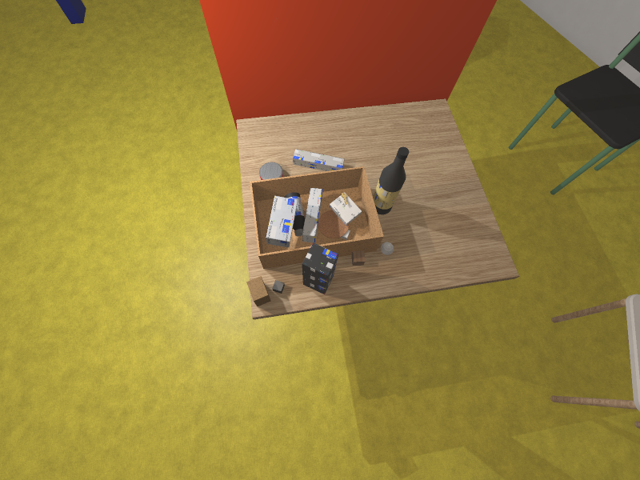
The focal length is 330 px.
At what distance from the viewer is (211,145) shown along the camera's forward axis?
6.731 ft

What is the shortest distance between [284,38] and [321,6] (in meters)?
0.143

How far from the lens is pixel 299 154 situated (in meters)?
1.204

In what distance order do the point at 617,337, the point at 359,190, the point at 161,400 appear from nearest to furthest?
the point at 359,190, the point at 161,400, the point at 617,337

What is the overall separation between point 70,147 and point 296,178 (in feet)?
5.795

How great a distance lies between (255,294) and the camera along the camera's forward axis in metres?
0.954

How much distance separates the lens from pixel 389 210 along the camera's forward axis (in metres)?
1.140

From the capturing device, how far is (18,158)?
196.6 cm

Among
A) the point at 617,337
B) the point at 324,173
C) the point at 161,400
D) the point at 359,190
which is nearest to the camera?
the point at 324,173

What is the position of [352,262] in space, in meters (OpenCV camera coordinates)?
(0.107, 0.072, 1.078)

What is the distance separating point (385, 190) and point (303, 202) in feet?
0.979

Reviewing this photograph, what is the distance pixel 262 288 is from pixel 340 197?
1.309 ft

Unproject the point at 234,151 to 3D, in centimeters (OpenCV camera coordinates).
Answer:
(-53.0, -55.0, 203.8)

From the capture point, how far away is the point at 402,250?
110.8 centimetres

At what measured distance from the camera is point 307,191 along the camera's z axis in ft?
3.822

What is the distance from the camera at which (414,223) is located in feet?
3.774

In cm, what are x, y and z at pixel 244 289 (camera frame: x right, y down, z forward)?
(-39.1, 25.5, 169.6)

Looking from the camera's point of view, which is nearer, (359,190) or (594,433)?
(359,190)

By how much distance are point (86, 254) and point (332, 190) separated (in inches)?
56.08

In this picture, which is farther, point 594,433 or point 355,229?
point 594,433

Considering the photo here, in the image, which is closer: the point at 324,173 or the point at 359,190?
the point at 324,173

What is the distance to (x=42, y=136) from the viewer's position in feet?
6.682

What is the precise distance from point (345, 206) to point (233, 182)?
3.509 ft
